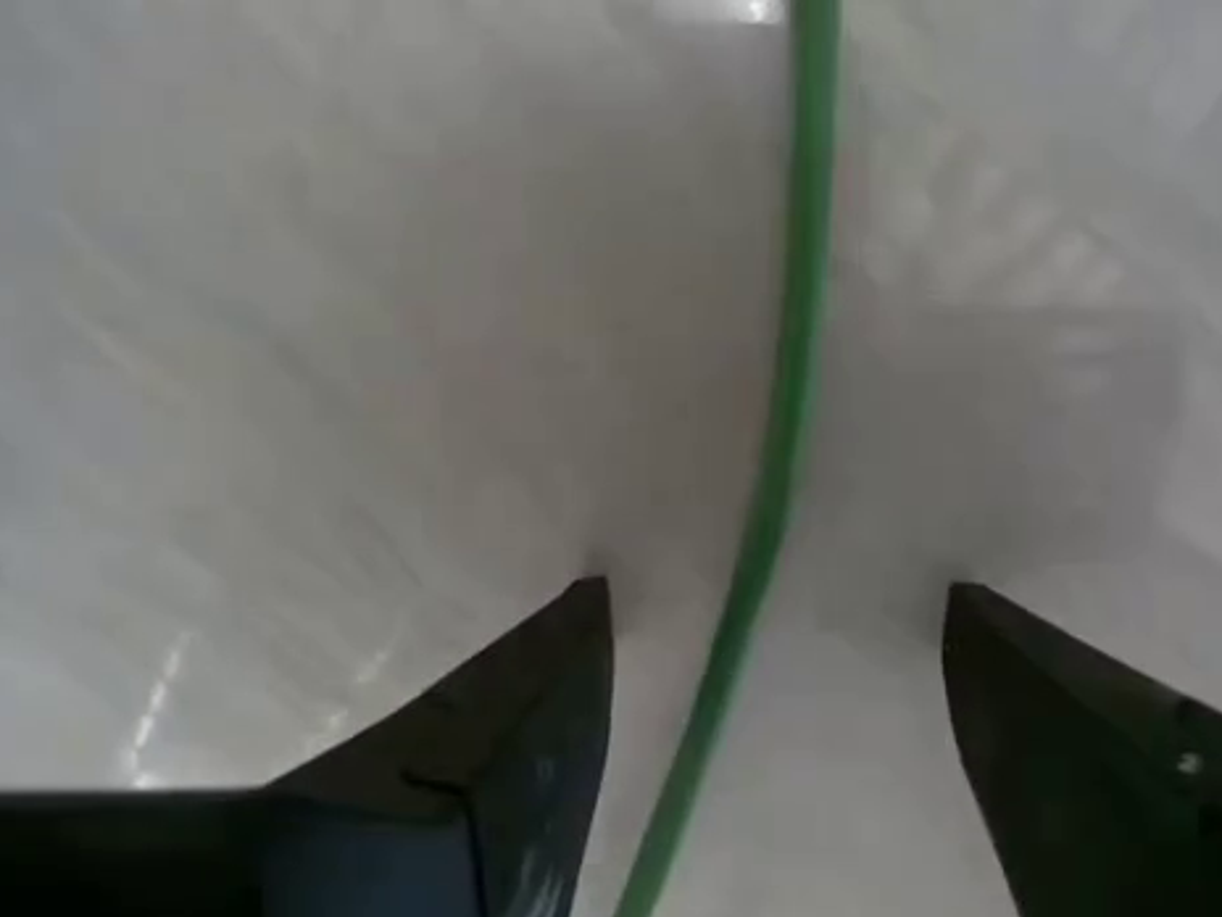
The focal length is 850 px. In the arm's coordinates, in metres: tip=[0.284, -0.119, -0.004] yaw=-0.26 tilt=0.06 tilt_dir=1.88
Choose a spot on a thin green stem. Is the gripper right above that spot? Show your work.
Thin green stem: at (757, 530)
Where the gripper would land: (782, 618)
Gap right in the picture ~ -0.003 m
Gap up in the picture ~ 0.012 m
Picture right, in the arm's axes = (cos(yaw), sin(yaw)) = (cos(-0.26), sin(-0.26)) = (0.966, -0.257)
Picture up, in the arm's axes = (-sin(yaw), cos(yaw)) = (0.257, 0.966)
Move = gap right * picture right + gap up * picture up = -0.003 * (0.966, -0.257) + 0.012 * (0.257, 0.966) = (0.000, 0.012) m
Goal = tip + move = (0.284, -0.119) + (0.000, 0.012) = (0.284, -0.107) m
Length of the move = sqrt(0.000**2 + 0.012**2) = 0.012 m
Lined up (within 0.02 m)? 0.012 < 0.02, so yes
